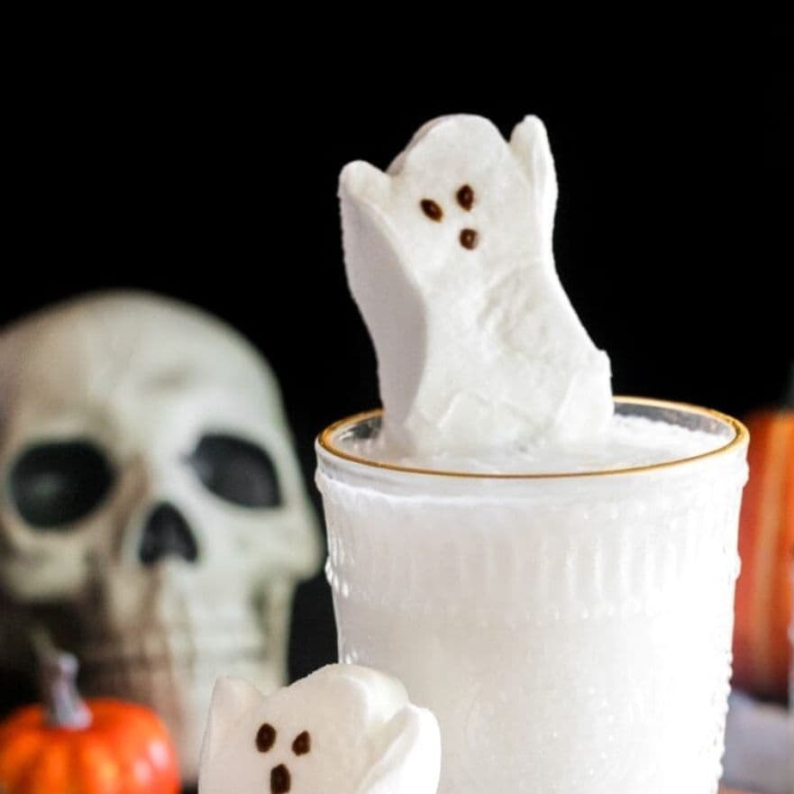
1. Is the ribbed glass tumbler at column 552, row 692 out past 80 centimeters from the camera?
nope
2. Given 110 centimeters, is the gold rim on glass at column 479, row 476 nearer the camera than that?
yep
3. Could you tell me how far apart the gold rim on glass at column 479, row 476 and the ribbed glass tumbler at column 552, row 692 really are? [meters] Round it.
0.04
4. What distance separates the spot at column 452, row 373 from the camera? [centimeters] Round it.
46
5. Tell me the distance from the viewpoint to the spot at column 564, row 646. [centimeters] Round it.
46
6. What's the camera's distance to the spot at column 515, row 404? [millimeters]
465
